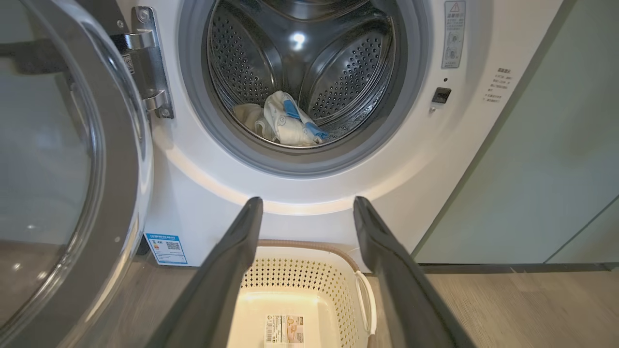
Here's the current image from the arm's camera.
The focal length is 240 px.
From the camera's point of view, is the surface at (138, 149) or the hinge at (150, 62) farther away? The hinge at (150, 62).
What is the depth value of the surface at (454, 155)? About 15.0 inches.
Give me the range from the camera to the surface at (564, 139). About 14.7 inches.
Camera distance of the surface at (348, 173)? About 16.5 inches.
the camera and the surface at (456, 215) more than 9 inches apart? Yes.
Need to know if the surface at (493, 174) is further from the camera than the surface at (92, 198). Yes.
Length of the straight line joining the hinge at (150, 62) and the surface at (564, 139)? About 24.9 inches.
